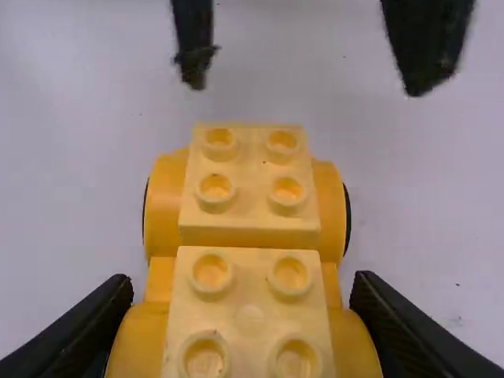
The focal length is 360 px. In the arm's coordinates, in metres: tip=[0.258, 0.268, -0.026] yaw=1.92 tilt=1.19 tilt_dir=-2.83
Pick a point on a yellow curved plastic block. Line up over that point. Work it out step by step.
Yellow curved plastic block: pixel (249, 314)
Where the gripper would land: (246, 294)
Offset right in the picture ≈ -0.001 m
Offset up in the picture ≈ -0.012 m
Picture right, in the arm's axes = (cos(yaw), sin(yaw)) = (cos(1.92), sin(1.92)) = (-0.342, 0.940)
Picture up, in the arm's axes = (-sin(yaw), cos(yaw)) = (-0.940, -0.342)
Move = offset right × picture right + offset up × picture up = -0.001 × (-0.342, 0.940) + (-0.012) × (-0.940, -0.342) = (0.012, 0.003) m
Target = tip + move = (0.258, 0.268) + (0.012, 0.003) = (0.270, 0.271) m
Length of the move = √(0.012² + 0.003²) = 0.012 m
Lined up already (within 0.02 m)? 0.012 < 0.02, so yes
